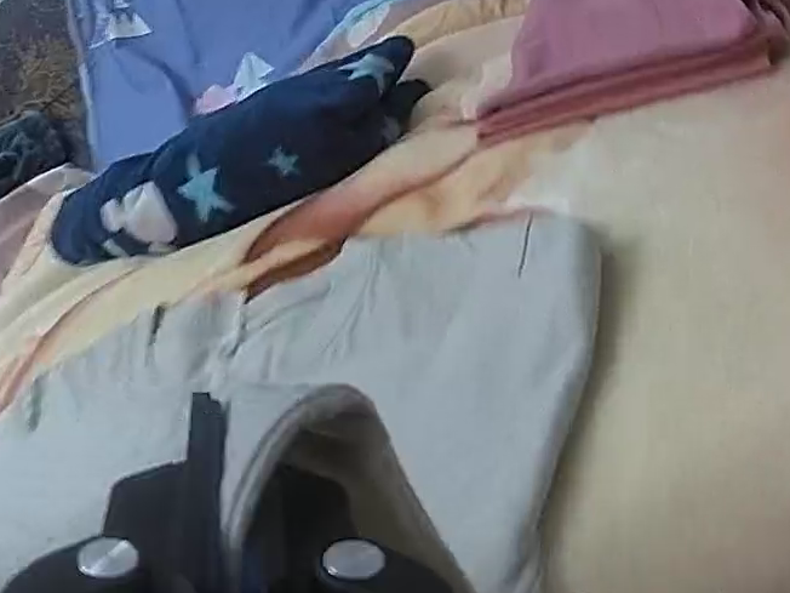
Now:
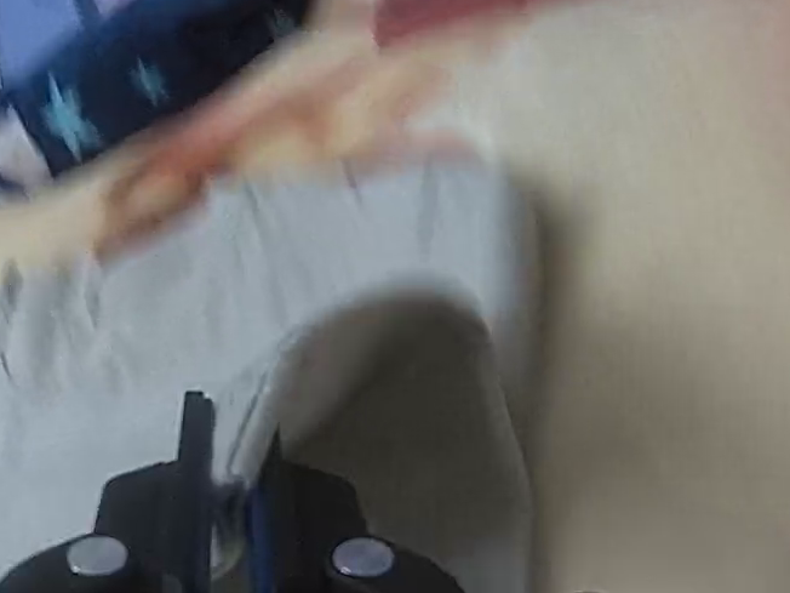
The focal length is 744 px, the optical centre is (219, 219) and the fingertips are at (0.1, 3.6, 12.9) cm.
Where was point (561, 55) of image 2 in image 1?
[618, 149]
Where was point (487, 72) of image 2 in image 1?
[564, 158]
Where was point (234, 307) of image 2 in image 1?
[370, 328]
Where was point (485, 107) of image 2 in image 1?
[563, 184]
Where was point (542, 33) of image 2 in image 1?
[604, 131]
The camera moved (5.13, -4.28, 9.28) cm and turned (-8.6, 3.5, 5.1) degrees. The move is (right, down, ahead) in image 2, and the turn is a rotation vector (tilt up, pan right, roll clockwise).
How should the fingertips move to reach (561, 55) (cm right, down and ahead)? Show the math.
Same point in image 1: (618, 149)
Lens distortion: significant, but it mostly cancels in the depth
Corrected for the turn = (618, 149) rotated by (8.6, -3.5, -5.1) degrees = (559, 4)
Disparity in y = 4 − 55 = -51 px
Pixels from centre = 4 − 219 = -215 px
Depth = (focal length × move down − pixels from centre × move ahead) ÷ disparity = (744 × (-4.28) − (-215) × 9.28) ÷ (-51) = (-3184.32 − (-1995.2)) ÷ (-51) = -1189.12 ÷ (-51) = 23.3 cm
Right of the camera ≈ 11.8 cm
Down from the camera ≈ -5.6 cm
Offset = (right, down, depth) − fingertips = (11.8, -5.6, 23.3) − (0.1, 3.6, 12.9) = (11.7, -9.2, 10.4) cm
Between the fingers? no
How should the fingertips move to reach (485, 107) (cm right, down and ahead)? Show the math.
Same point in image 1: (563, 184)
Lens distortion: significant, but it mostly cancels in the depth
Corrected for the turn = (563, 184) rotated by (8.6, -3.5, -5.1) degrees = (507, 44)
Disparity in y = 44 − 107 = -63 px
Pixels from centre = 44 − 219 = -175 px
Depth = (focal length × move down − pixels from centre × move ahead) ÷ disparity = (744 × (-4.28) − (-175) × 9.28) ÷ (-63) = (-3184.32 − (-1624)) ÷ (-63) = -1560.32 ÷ (-63) = 24.8 cm
Right of the camera ≈ 9.3 cm
Down from the camera ≈ -3.9 cm
Offset = (right, down, depth) − fingertips = (9.3, -3.9, 24.8) − (0.1, 3.6, 12.9) = (9.2, -7.5, 11.9) cm
Between the fingers? no
